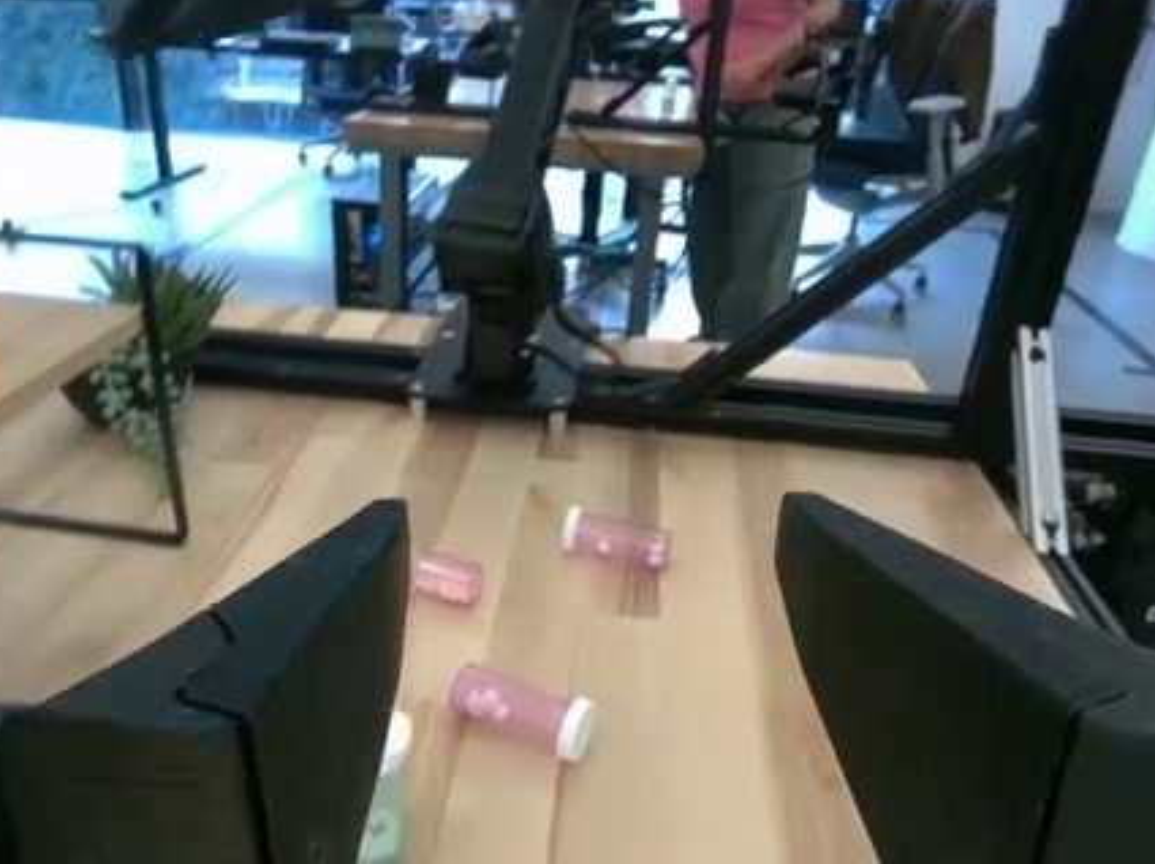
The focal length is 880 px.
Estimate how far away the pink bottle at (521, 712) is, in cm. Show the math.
Real size ≈ 6.6 cm
Edges: (453, 689), (589, 735)
Size in pixels = √((589 − 453)² + (735 − 689)²) = 144 px
Depth = focal length × real size ÷ size in pixels = 880 × 6.6 ÷ 144 = 40.3 cm
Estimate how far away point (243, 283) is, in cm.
322.3
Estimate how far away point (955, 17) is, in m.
3.306
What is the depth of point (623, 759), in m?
0.388
